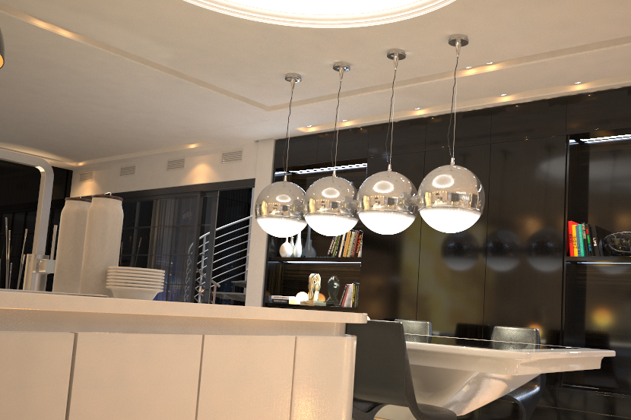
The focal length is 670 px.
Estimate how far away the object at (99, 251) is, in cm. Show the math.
Endpoints: (107, 195), (97, 294)
True size ≈ 20.7 cm
Apparent size = √((107 − 97)² + (294 − 195)²) = 100 px
Depth = focal length × true size / apparent size = 670 × 20.7 / 100 = 138.7 cm
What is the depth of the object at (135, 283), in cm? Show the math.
Endpoints: (106, 280), (163, 285)
True size ≈ 11.7 cm
Apparent size = √((163 − 106)² + (285 − 280)²) = 57 px
Depth = focal length × true size / apparent size = 670 × 11.7 / 57 = 137.5 cm
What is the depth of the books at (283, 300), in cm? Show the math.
Endpoints: (270, 299), (299, 301)
True size ≈ 29.5 cm
Apparent size = √((299 − 270)² + (301 − 299)²) = 29 px
Depth = focal length × true size / apparent size = 670 × 29.5 / 29 = 681.6 cm
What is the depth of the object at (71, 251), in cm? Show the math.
Endpoints: (77, 197), (64, 293)
True size ≈ 21.0 cm
Apparent size = √((77 − 64)² + (293 − 197)²) = 97 px
Depth = focal length × true size / apparent size = 670 × 21.0 / 97 = 145.1 cm
